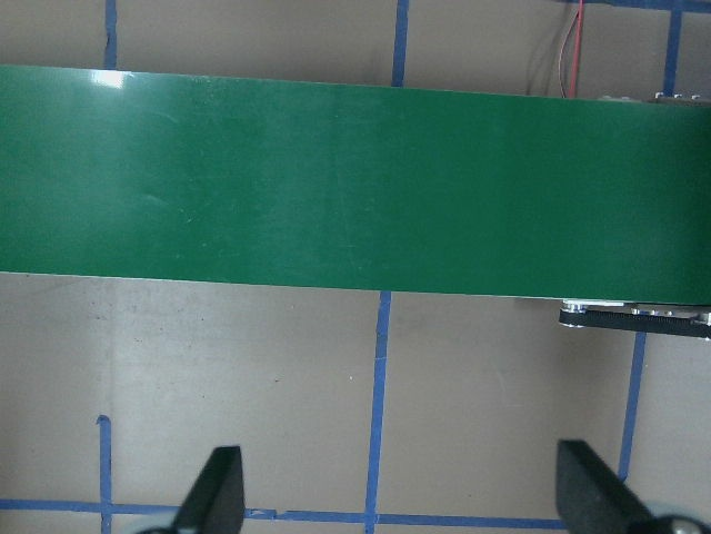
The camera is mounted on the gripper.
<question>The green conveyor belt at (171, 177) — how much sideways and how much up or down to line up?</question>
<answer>5.8 in to the left and 3.9 in up.</answer>
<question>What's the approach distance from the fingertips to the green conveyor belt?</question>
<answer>8.9 in.</answer>
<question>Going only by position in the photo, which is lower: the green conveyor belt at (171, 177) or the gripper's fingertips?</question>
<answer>The gripper's fingertips.</answer>
